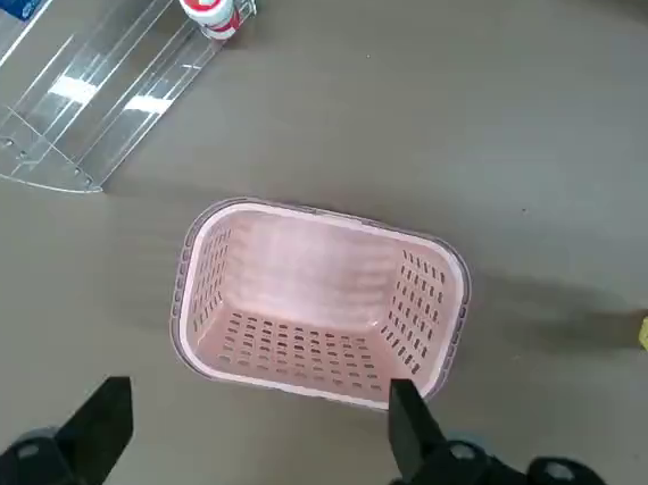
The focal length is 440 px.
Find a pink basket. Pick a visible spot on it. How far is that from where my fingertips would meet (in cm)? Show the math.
Where the fingertips would meet: at (262, 385), depth ~ 15.6 cm
Pink basket: at (308, 301), depth ~ 62.8 cm
Ahead = object depth - fingertip depth = 62.8 - 15.6 = 47.2 cm
Right of the fingertips ~ 4.0 cm
Down from the fingertips ~ 3.3 cm
Total distance = sqrt(ahead**2 + right**2 + down**2) = sqrt(47.2**2 + 4.0**2 + 3.3**2) = 47.5 cm
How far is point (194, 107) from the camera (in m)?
0.58
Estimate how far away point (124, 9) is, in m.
0.56
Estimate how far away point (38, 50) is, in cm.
56.5
